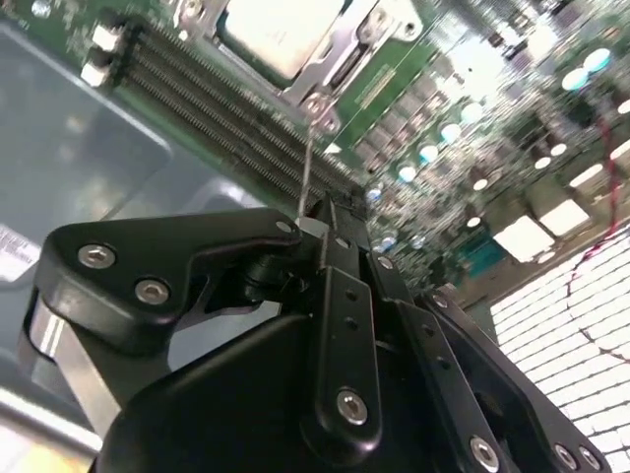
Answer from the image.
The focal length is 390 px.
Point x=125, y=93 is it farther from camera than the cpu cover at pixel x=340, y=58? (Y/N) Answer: Y
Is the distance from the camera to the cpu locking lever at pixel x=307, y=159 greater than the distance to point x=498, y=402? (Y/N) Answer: Y
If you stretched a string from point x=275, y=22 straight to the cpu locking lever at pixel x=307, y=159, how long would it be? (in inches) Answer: around 3 inches
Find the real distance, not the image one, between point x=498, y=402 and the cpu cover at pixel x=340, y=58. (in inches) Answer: around 6 inches
